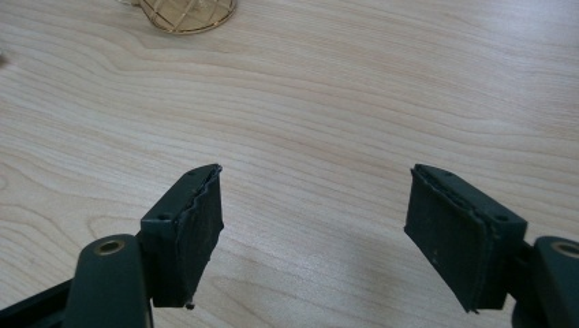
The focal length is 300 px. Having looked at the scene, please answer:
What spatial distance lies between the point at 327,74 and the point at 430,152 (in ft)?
0.253

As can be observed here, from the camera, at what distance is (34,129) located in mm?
169

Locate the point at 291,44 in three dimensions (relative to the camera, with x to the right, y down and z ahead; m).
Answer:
(0.002, -0.081, 0.202)

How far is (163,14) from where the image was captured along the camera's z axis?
0.203 m

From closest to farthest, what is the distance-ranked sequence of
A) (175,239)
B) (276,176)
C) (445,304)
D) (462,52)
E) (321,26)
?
1. (175,239)
2. (445,304)
3. (276,176)
4. (462,52)
5. (321,26)

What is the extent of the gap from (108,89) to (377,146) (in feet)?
0.546

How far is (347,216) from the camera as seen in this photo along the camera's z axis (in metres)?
0.134

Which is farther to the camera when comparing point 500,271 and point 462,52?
point 462,52

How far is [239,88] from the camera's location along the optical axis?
181 millimetres

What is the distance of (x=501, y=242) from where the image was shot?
0.208ft

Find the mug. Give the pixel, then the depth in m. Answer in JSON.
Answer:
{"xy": [189, 14], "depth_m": 0.204}

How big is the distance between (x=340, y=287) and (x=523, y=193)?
0.097 meters

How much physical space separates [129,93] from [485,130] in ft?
0.677

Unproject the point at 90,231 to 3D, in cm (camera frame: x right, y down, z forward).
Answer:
(-9.1, 3.1, 13.5)

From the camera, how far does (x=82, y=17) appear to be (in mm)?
231

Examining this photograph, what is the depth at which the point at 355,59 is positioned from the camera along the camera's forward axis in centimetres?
19.1

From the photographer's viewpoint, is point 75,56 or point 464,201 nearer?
point 464,201

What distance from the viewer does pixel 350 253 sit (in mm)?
125
